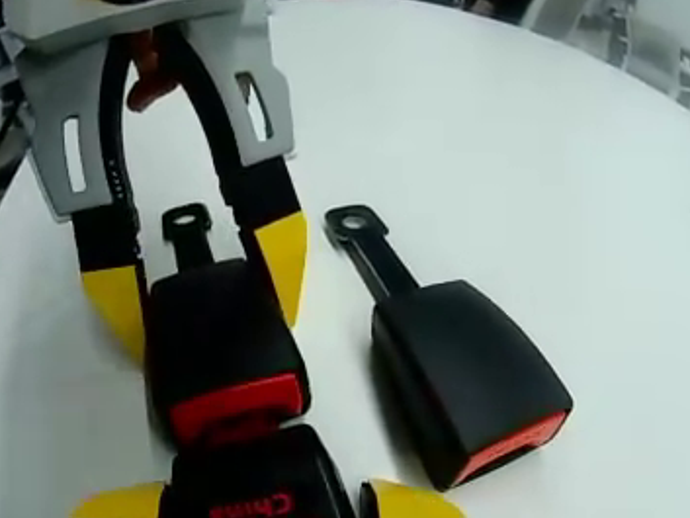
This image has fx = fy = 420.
In camera coordinates, the surface at [538, 67] has a depth of 59.8 cm.
In camera coordinates, the surface at [345, 296] has a depth of 18.8 cm.
In camera coordinates, the surface at [575, 325] has a depth of 17.8 cm.
In camera coordinates, the surface at [460, 380] has a depth of 12.2 cm.
In camera coordinates, the surface at [260, 151] has a depth of 14.7 cm.
In camera coordinates, the surface at [20, 229] has a depth of 23.2 cm.
distance from the surface at [20, 229] to the surface at [575, 325] is roughly 35.3 cm
